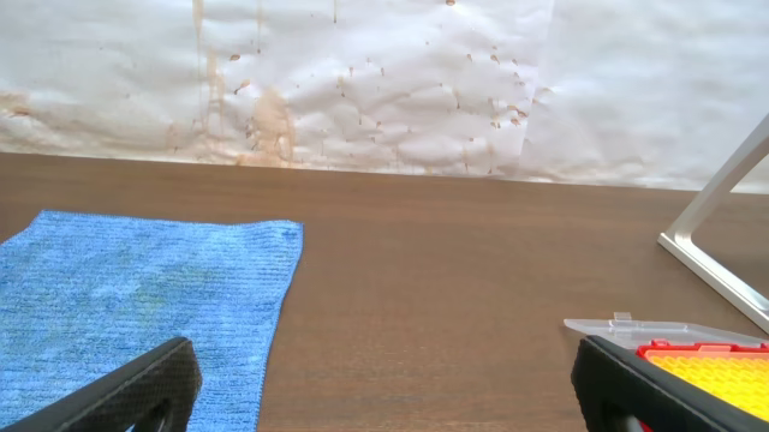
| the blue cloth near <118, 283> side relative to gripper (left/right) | left |
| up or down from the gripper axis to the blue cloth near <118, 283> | down |
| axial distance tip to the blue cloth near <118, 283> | 20 centimeters |
